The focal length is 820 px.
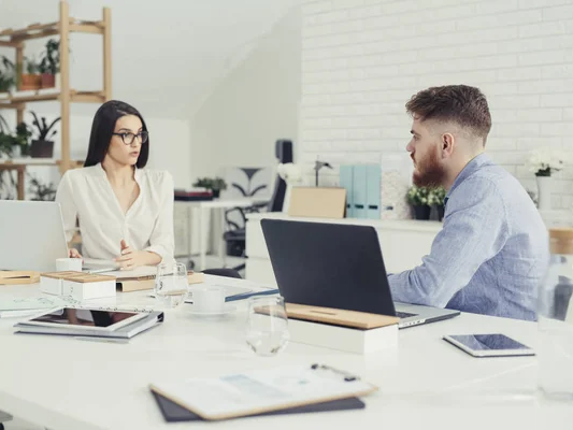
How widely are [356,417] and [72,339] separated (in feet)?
2.63

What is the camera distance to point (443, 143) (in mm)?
2515

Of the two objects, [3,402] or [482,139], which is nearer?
[3,402]

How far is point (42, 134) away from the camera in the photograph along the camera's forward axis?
6279 millimetres

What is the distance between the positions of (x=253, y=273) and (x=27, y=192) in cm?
355

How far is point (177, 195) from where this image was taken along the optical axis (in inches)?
292

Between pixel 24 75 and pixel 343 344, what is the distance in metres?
5.09

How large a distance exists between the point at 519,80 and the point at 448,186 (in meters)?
2.13

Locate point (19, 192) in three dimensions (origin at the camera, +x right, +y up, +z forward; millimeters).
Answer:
(-2231, 184, 6810)

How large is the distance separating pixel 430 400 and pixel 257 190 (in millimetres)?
7814

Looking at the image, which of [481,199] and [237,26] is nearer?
[481,199]

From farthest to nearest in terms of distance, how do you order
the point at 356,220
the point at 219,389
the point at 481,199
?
the point at 356,220 → the point at 481,199 → the point at 219,389

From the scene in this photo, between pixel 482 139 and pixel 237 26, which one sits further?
pixel 237 26

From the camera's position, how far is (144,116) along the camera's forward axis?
9.58m

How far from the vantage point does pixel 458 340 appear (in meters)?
1.74

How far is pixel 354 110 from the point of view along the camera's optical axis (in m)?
5.18

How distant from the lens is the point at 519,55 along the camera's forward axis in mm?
4448

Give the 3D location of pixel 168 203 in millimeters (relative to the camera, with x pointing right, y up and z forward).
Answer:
(-512, 49, 3532)

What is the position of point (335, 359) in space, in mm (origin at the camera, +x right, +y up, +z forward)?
(97, -285, 1610)

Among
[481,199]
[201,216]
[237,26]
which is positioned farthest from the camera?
[237,26]

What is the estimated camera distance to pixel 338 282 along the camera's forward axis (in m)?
1.81

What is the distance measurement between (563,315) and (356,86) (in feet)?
12.9

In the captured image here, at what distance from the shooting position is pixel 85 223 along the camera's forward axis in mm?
3403
